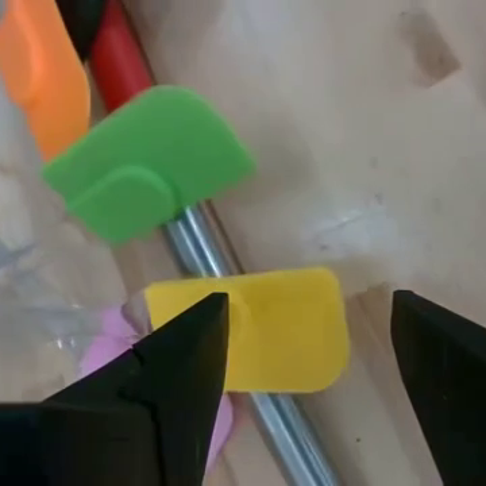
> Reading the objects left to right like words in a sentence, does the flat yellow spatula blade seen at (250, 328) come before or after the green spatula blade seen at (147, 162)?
after
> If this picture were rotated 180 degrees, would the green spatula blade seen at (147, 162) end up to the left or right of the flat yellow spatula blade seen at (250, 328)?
right
